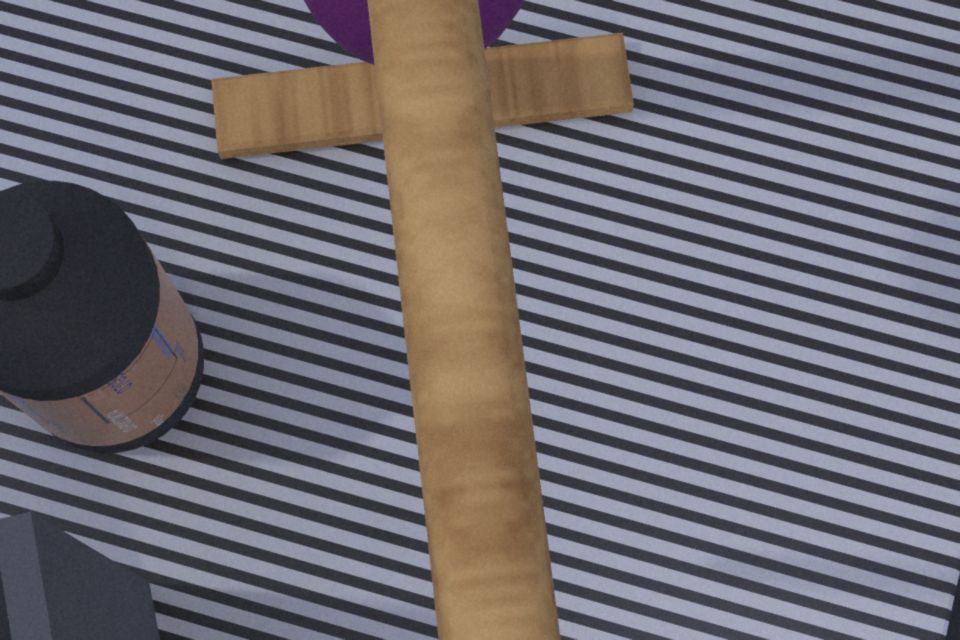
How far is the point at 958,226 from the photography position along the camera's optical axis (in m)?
0.67

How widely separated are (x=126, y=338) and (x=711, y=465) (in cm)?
22.4

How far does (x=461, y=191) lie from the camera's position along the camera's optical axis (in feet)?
1.05

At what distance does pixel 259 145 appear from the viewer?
2.195 ft

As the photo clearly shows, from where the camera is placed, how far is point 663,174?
676 millimetres

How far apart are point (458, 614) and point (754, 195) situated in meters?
0.40

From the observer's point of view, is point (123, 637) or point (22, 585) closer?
point (22, 585)

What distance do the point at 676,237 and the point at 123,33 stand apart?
0.759 ft

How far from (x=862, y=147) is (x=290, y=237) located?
0.22 meters

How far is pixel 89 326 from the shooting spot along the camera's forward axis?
538mm

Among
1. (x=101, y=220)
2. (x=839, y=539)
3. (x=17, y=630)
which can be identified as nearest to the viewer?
(x=17, y=630)

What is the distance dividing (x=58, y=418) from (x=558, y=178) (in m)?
0.21

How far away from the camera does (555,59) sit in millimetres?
676

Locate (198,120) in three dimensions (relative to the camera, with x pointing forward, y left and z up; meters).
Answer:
(0.683, 0.109, 0.078)

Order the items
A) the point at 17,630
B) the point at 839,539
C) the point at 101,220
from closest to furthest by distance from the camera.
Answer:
1. the point at 17,630
2. the point at 101,220
3. the point at 839,539

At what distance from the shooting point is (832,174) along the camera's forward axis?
0.68 meters

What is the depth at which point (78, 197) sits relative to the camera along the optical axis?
0.55 m

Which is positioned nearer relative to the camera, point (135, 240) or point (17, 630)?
point (17, 630)

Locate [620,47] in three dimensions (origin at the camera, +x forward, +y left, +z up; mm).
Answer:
(677, -54, 105)

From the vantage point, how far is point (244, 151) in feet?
2.21

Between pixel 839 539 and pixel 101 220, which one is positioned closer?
pixel 101 220

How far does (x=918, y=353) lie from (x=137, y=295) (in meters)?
0.29

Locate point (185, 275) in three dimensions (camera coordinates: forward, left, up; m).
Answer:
(0.667, 0.112, 0.017)
